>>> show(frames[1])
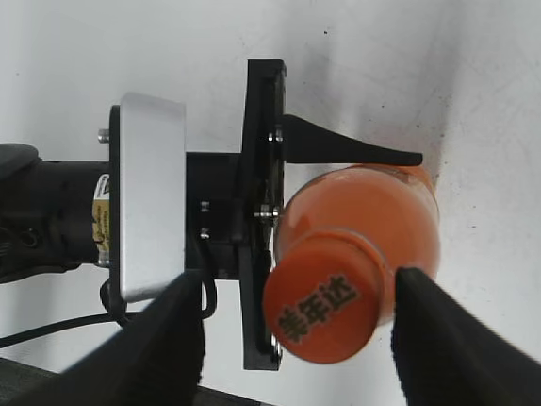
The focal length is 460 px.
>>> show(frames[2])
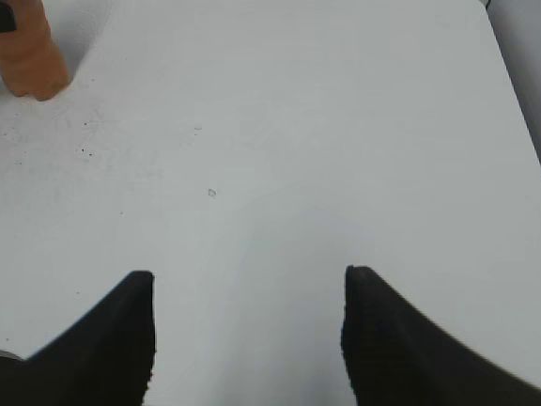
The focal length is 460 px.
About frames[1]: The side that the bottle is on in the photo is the right.
